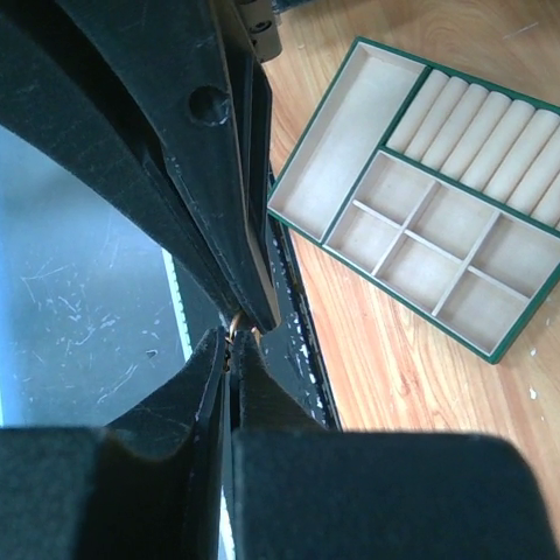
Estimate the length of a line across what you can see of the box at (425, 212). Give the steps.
Actual size ≈ 15.5 cm
Edge pixels: (377, 284), (508, 90)
Size in pixels = √((508 − 377)² + (284 − 90)²) = 234 px
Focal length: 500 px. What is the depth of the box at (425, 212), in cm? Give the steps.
Depth = focal length × actual size / size in pixels = 500 × 15.5 / 234 = 33.1 cm
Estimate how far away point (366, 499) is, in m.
0.031
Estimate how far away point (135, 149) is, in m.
0.108
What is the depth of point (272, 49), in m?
0.151
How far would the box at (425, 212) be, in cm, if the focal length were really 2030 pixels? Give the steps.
Depth = focal length × actual size / size in pixels = 2030 × 15.5 / 234 = 134.5 cm
